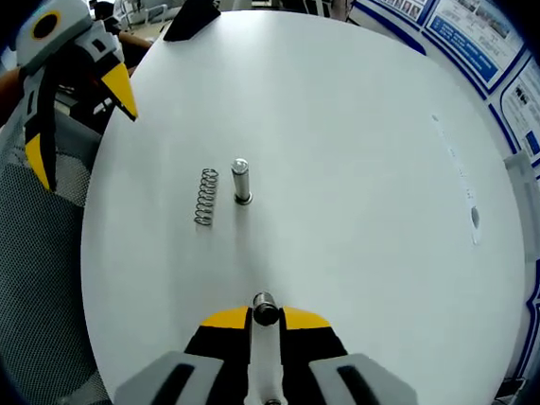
The range from the camera to point (112, 257) is 15.0 centimetres.
The camera is separated from point (268, 119) by 21.9 centimetres.
In this image, the depth of point (176, 278) is roughly 15.3 centimetres.
